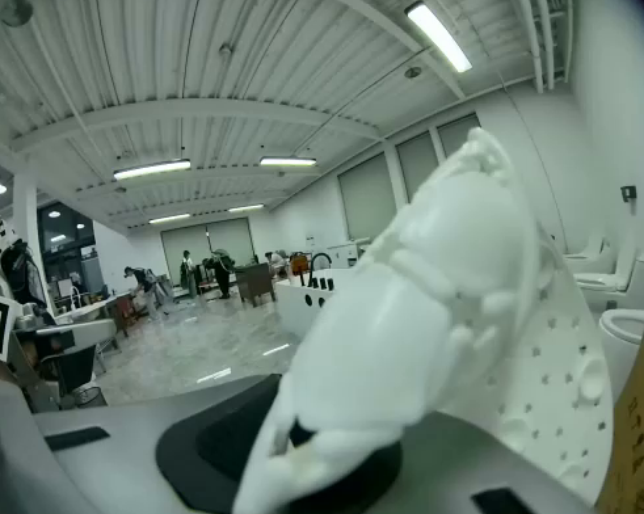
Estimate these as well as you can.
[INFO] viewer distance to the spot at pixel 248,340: 2.00 m
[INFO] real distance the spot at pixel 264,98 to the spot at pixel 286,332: 2.99 m
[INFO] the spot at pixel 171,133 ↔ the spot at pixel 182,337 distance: 2.99 m
